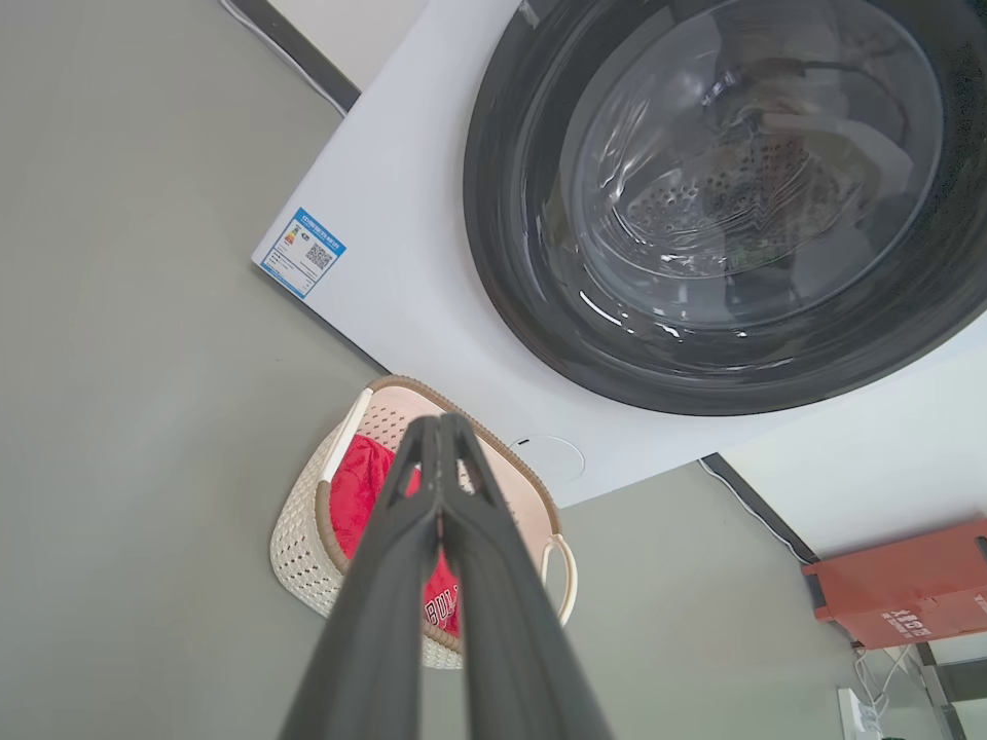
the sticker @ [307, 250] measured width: 7.0 cm
